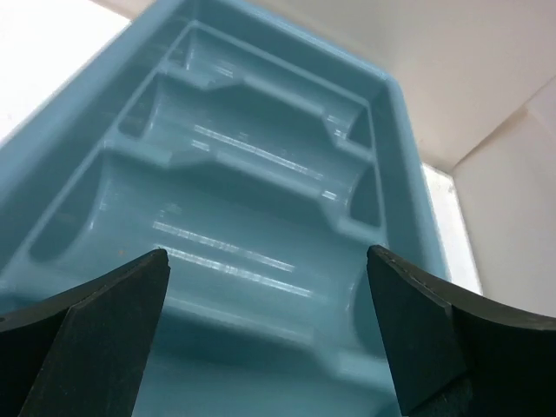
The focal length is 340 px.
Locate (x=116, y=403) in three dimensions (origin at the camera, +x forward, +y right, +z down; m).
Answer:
(0.101, -0.049, 0.057)

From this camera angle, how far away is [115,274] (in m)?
0.111

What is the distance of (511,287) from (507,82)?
271mm

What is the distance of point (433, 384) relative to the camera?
85mm

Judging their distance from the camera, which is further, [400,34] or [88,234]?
[400,34]

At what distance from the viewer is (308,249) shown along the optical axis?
30.5 centimetres

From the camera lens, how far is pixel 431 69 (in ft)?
1.506

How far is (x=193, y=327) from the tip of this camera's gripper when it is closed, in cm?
7.3

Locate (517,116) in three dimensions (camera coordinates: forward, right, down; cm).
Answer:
(47.3, 33.1, -13.1)

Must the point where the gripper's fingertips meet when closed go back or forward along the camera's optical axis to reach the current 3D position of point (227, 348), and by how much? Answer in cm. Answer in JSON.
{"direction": "forward", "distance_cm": 5.0}

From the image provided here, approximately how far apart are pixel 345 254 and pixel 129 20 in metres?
0.419

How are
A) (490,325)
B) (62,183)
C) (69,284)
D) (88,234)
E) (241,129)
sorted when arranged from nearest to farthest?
(490,325) < (69,284) < (62,183) < (88,234) < (241,129)

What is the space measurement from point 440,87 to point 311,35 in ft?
0.644

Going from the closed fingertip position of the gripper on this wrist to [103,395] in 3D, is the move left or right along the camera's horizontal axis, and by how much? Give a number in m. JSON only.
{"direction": "left", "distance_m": 0.044}

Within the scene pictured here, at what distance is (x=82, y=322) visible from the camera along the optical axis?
0.277ft

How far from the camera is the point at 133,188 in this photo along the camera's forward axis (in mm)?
270

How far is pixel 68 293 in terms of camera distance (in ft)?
0.313

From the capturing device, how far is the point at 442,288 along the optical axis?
94 millimetres

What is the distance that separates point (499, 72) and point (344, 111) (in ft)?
0.679

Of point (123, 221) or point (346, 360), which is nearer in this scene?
point (346, 360)

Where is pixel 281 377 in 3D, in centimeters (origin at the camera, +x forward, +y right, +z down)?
(21.6, 0.1, 10.5)

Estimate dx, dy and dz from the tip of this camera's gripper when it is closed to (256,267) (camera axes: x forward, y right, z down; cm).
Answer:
(14.4, -1.4, 2.9)

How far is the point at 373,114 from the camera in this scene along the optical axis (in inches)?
17.23

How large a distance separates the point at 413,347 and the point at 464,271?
37.9cm

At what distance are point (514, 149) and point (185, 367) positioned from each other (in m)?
0.485

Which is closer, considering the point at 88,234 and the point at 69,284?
the point at 69,284

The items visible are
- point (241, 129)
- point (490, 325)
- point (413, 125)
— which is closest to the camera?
point (490, 325)
